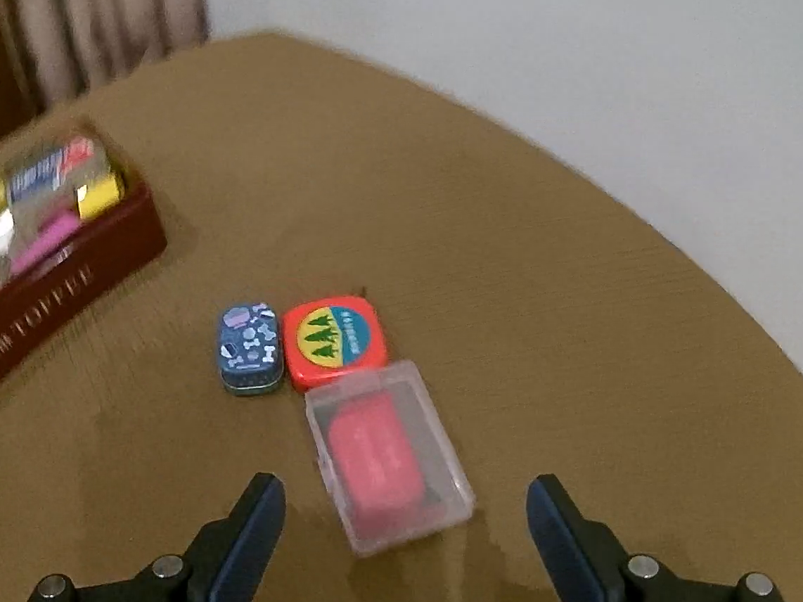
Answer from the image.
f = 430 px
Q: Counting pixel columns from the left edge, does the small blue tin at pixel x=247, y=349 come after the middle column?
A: no
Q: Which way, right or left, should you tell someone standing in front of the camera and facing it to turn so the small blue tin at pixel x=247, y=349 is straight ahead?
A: right
